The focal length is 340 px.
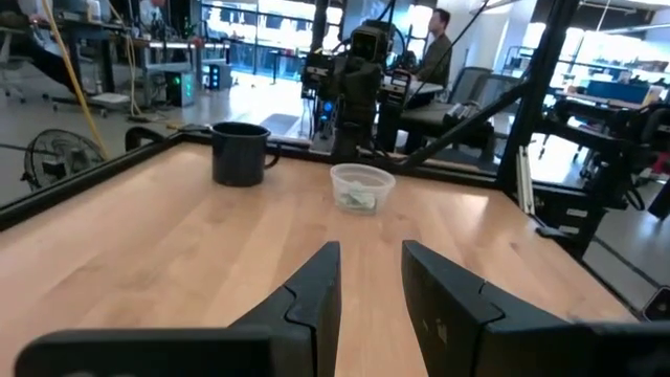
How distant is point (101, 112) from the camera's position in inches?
155.73

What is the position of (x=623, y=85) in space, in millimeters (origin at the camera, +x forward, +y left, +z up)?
(3567, -3037, 1137)

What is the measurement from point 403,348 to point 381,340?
0.066 ft

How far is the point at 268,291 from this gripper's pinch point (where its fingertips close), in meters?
0.262

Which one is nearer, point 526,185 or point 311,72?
point 311,72

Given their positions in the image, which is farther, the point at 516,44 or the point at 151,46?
the point at 516,44

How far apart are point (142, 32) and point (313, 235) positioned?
468.3cm

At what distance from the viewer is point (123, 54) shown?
13.290ft

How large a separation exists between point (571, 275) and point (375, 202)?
0.942 feet

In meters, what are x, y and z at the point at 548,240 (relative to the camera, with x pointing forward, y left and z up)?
(0.552, -0.344, -0.079)

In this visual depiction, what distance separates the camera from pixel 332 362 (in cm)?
7.9

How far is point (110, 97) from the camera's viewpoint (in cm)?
403.0

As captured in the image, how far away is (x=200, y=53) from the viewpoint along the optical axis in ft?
15.107

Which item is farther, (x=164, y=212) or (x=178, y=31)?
(x=178, y=31)

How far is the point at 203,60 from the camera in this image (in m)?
4.633

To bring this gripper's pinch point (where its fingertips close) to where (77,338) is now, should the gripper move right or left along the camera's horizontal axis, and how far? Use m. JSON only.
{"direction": "left", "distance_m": 0.037}

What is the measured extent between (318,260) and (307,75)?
53.9cm

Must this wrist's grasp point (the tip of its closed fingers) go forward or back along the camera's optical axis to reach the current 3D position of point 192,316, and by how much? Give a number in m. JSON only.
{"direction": "forward", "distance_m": 0.191}

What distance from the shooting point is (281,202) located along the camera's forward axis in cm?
53.8

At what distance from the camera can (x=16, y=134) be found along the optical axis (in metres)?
2.894

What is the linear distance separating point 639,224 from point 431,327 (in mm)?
3695

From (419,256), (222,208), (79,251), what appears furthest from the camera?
(222,208)

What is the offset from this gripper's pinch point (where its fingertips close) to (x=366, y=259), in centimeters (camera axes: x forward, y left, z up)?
(31.6, -2.6, -6.5)

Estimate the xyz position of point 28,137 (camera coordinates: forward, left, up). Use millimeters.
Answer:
(2882, 2655, 468)

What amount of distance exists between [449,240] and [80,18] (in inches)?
179.54

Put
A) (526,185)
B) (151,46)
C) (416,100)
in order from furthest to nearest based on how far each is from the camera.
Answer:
(151,46) → (416,100) → (526,185)

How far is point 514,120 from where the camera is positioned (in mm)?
711
